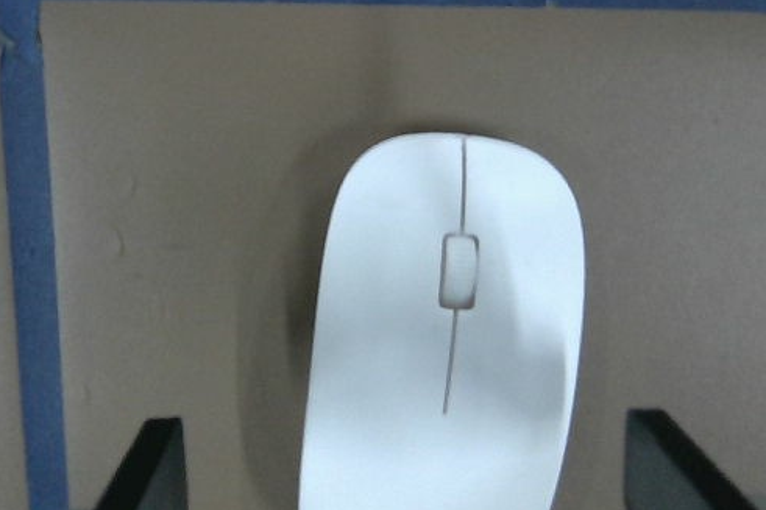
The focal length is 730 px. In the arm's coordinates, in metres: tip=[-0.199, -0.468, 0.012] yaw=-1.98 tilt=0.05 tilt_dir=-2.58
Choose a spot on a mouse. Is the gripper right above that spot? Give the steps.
Mouse: at (443, 339)
Going straight down, the gripper lands at: (399, 429)
Gap right in the image ≈ 0.010 m
Gap up in the image ≈ 0.021 m
Image right, in the arm's axes = (cos(yaw), sin(yaw)) = (cos(-1.98), sin(-1.98)) = (-0.398, -0.917)
Image up, in the arm's axes = (-sin(yaw), cos(yaw)) = (0.917, -0.398)
Move = gap right · image right + gap up · image up = 0.010 · (-0.398, -0.917) + 0.021 · (0.917, -0.398) = (0.015, -0.018) m
New position = tip + move = (-0.199, -0.468) + (0.015, -0.018) = (-0.184, -0.486) m
Length of the move = √(0.015² + (-0.018)²) = 0.023 m
Lined up (within 0.02 m)? 0.023 ≥ 0.02, so no
